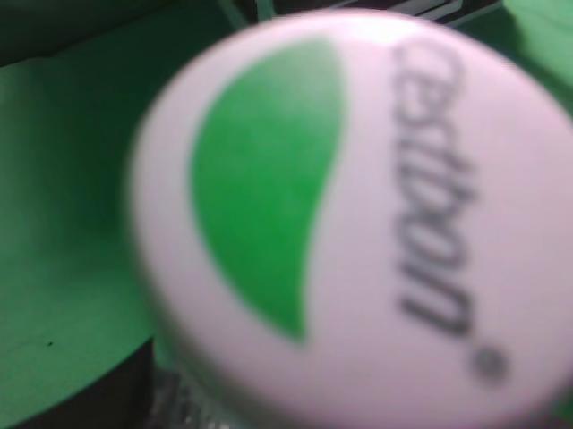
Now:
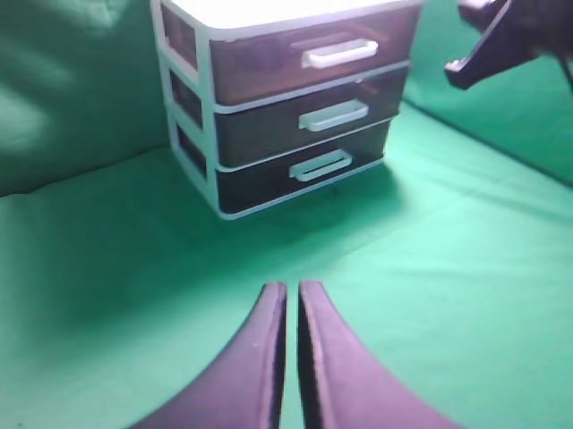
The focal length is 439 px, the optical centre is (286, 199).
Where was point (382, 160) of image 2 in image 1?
[500, 4]
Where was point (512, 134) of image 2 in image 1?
out of view
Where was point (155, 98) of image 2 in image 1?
out of view
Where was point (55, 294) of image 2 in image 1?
[85, 187]
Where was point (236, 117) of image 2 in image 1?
out of view
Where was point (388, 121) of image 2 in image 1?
out of view
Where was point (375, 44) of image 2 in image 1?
out of view
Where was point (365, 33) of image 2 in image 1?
out of view
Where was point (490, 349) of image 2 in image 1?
out of view
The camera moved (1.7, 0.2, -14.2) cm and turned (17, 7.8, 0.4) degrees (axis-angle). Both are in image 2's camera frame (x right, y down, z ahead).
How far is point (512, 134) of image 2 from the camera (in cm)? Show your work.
Match in image 1: out of view, so can't triangulate
Depth by eye ≈ 82.6 cm
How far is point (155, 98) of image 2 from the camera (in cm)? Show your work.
Match in image 1: out of view, so can't triangulate
Depth by eye ≈ 75.8 cm
